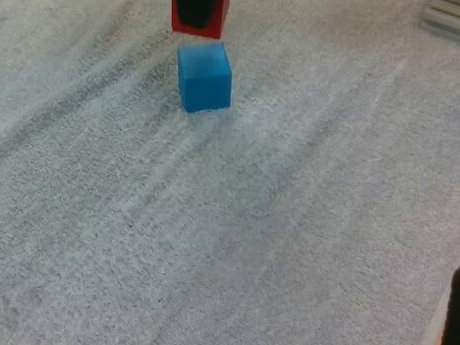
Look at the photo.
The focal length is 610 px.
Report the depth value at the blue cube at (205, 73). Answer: 17.9in
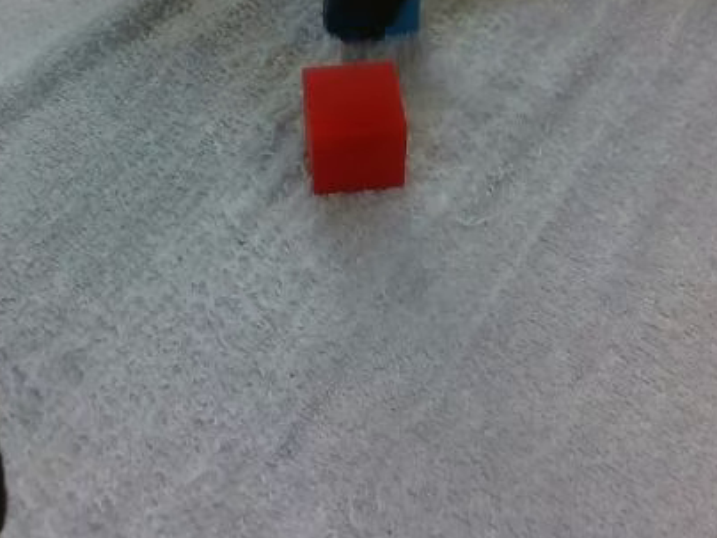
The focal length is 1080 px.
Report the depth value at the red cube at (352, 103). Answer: 16.0in
